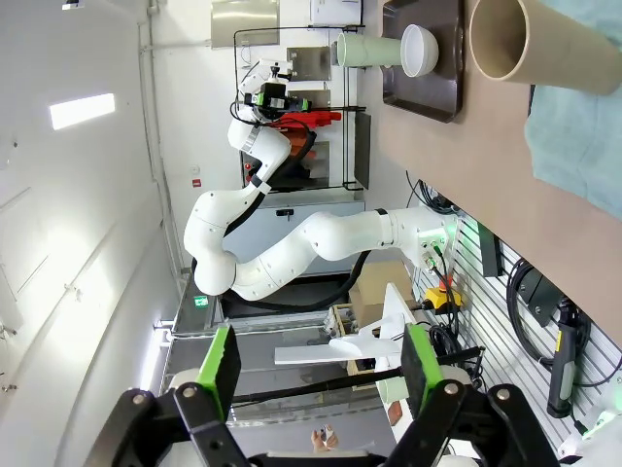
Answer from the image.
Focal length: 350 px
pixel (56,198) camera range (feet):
6.4
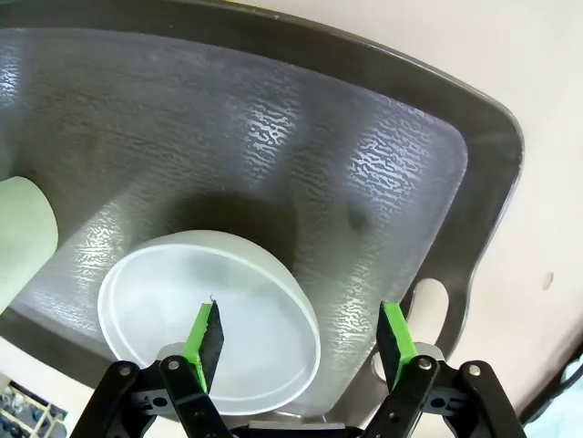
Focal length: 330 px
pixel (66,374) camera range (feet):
0.7
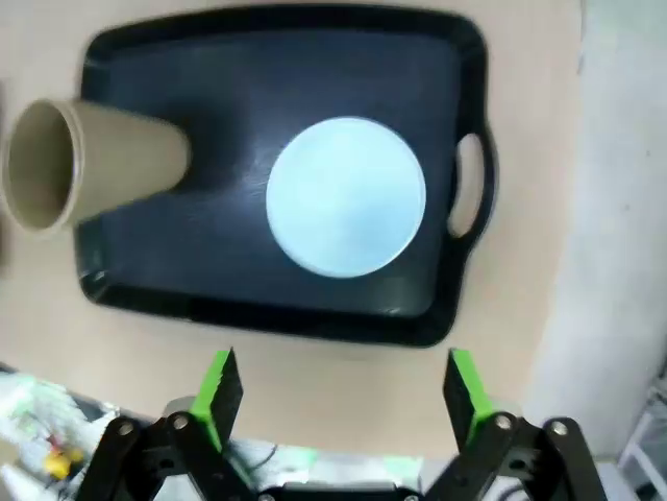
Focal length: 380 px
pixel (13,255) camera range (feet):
1.3
